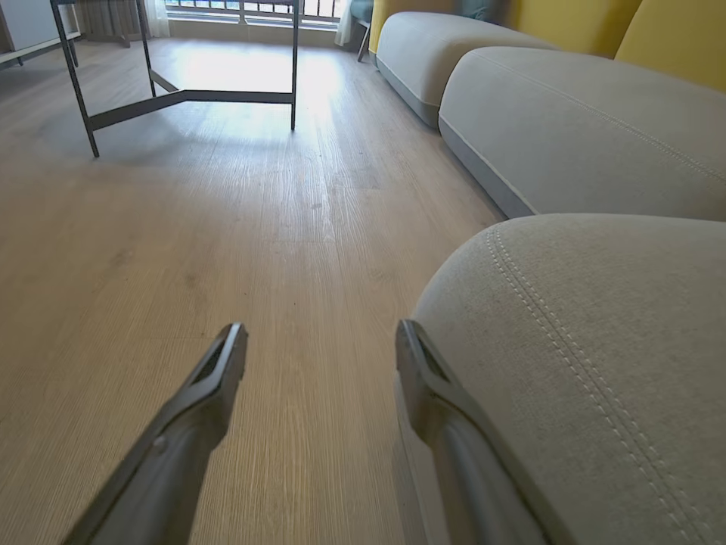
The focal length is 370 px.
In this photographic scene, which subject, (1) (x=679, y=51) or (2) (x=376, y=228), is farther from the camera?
(1) (x=679, y=51)

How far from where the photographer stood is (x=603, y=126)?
69.6 cm

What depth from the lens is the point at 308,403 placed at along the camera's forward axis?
538mm

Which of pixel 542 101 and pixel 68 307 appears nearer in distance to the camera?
pixel 68 307

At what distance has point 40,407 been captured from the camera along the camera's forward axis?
462 millimetres

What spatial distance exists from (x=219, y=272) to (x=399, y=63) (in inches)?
59.34

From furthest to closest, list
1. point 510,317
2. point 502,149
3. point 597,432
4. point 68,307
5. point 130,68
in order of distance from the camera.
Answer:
point 130,68, point 502,149, point 68,307, point 510,317, point 597,432

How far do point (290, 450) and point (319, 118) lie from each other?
1363 mm

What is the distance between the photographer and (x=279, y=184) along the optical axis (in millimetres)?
1052

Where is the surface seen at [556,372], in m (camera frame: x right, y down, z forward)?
(0.106, 0.055, 0.219)

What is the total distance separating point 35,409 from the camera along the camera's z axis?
1.508 feet

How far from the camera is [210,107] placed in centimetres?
151.4

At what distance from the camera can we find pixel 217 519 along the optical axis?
1.330 feet

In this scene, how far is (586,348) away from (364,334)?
459 millimetres

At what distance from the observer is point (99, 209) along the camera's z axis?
2.772 ft

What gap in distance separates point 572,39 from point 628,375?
1.69 metres

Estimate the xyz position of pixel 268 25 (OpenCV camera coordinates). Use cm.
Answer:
(-71.2, -187.0, 271.8)

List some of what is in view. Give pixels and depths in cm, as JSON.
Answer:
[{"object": "metal-legged table", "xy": [182, 95], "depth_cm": 124.3}]
